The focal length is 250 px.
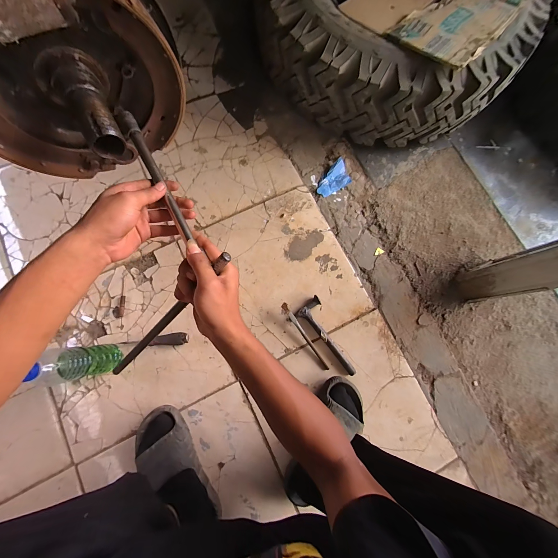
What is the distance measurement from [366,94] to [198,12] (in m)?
0.634

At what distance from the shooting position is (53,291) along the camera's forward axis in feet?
0.852

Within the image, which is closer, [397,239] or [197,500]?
[197,500]

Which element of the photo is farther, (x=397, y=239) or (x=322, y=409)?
(x=397, y=239)

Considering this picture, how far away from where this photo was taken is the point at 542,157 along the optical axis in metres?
0.729

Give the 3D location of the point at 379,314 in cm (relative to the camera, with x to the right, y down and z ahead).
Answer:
(26.0, 9.2, 64.4)

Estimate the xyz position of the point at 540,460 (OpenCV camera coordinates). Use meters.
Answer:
(0.647, 0.447, 0.612)

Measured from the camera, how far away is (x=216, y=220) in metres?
0.679

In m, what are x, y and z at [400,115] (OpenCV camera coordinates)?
(0.299, -0.404, 0.612)

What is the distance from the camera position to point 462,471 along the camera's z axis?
58.8 centimetres

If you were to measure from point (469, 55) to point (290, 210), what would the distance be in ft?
1.669

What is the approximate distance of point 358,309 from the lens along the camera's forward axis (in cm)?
64.5

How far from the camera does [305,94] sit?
656 mm

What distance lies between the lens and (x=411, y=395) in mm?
613

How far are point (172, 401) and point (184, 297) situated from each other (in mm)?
390

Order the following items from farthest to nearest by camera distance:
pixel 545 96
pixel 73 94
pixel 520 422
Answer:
pixel 545 96
pixel 520 422
pixel 73 94

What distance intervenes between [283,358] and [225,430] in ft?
0.687

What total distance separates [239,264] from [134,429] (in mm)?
452

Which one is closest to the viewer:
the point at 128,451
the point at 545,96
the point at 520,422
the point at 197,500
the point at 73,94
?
the point at 73,94

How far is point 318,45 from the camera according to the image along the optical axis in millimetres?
574

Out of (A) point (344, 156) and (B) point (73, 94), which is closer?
(B) point (73, 94)

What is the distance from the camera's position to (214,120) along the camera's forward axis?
74.1 cm

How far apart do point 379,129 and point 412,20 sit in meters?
0.231
